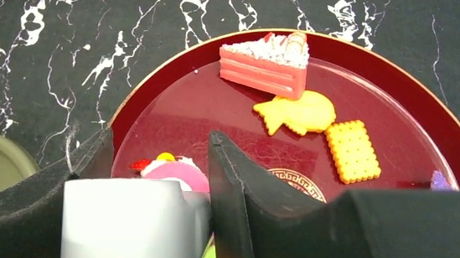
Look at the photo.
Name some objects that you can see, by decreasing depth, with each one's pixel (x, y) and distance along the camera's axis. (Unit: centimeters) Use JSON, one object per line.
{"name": "yellow fish-shaped cracker", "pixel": [314, 111], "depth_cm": 29.0}
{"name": "yellow square biscuit", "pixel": [354, 155], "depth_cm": 28.3}
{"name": "pink cake slice", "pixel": [276, 65], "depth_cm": 28.1}

